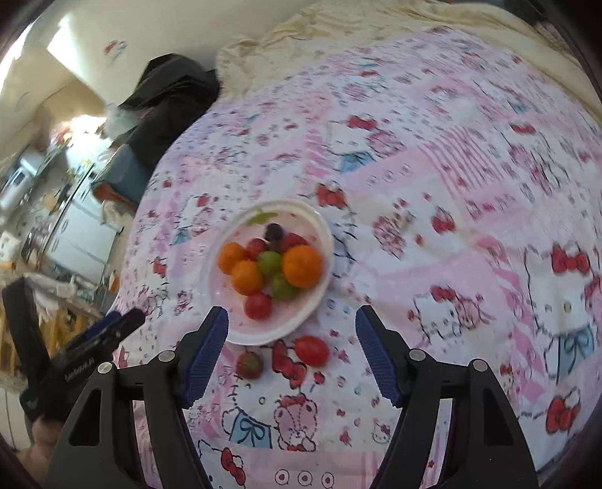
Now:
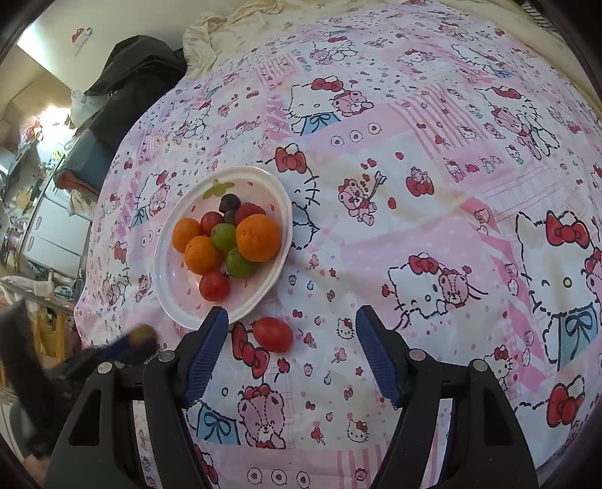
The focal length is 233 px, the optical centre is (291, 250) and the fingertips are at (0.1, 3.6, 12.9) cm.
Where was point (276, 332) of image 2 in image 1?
[314, 348]
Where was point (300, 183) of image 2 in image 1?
[339, 218]
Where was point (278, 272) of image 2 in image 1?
[319, 297]
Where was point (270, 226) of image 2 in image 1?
[313, 256]
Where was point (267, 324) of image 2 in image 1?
[306, 341]
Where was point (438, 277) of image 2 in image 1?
[455, 304]
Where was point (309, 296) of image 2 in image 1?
[344, 318]
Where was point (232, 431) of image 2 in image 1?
[266, 435]
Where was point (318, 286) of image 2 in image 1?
[353, 310]
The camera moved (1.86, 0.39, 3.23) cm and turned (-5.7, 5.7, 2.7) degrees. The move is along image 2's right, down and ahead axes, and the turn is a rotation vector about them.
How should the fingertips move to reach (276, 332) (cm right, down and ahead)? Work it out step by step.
Match in image 1: (314, 348)
Lens distortion: too large to triangulate
Estimated depth ~ 18.2 cm
Right of the camera ~ -1.2 cm
Down from the camera ~ 6.7 cm
Offset = (right, down, depth) - fingertips = (-1.2, 6.7, 18.2) - (0.1, 3.6, 12.9) = (-1.3, 3.1, 5.3) cm
Between the fingers? no
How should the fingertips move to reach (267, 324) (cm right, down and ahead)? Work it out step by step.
Match in image 1: (306, 341)
Lens distortion: too large to triangulate
Estimated depth ~ 18.8 cm
Right of the camera ~ -2.0 cm
Down from the camera ~ 6.3 cm
Offset = (right, down, depth) - fingertips = (-2.0, 6.3, 18.8) - (0.1, 3.6, 12.9) = (-2.1, 2.7, 5.9) cm
Between the fingers? no
